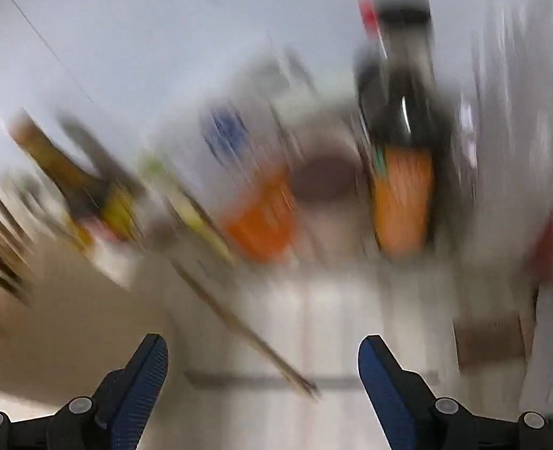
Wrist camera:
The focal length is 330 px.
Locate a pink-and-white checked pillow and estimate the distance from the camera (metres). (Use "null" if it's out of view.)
null
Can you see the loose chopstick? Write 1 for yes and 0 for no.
1
